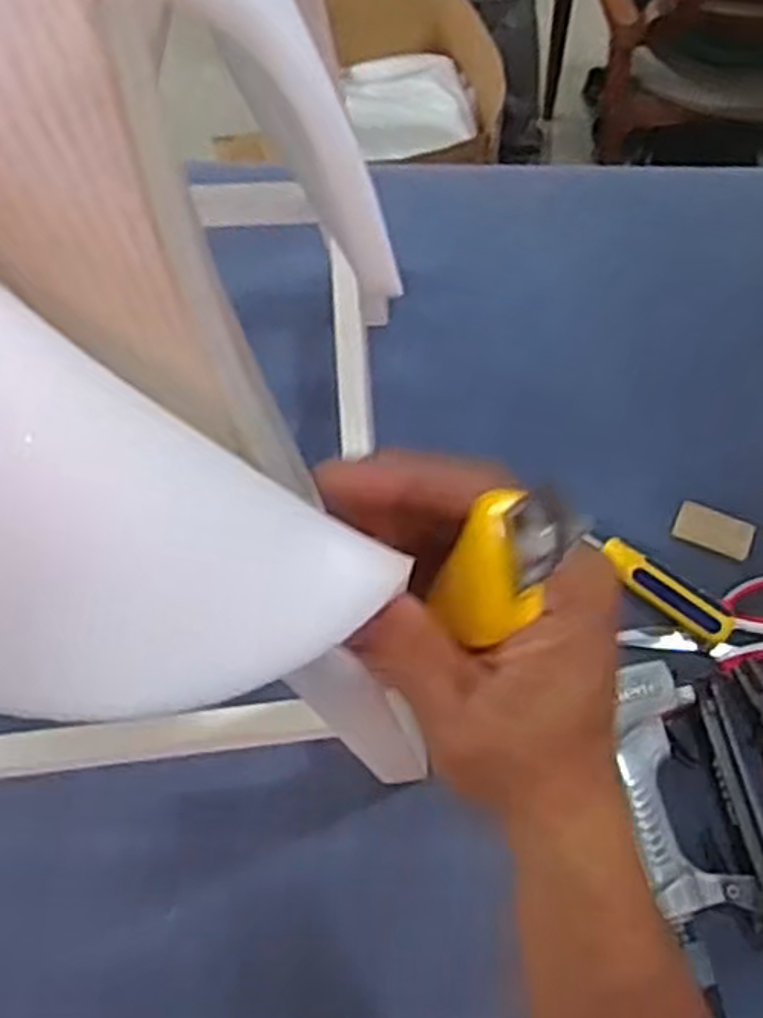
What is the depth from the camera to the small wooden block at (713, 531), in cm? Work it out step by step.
Opposite edges: (675, 516), (752, 546)
Real size across the line of sight ≈ 6.7 cm
Apparent size = √((752 − 675)² + (546 − 516)²) = 83 px
Focal length ≈ 980 px
Distance = focal length × real size / apparent size = 980 × 6.7 / 83 = 79.1 cm
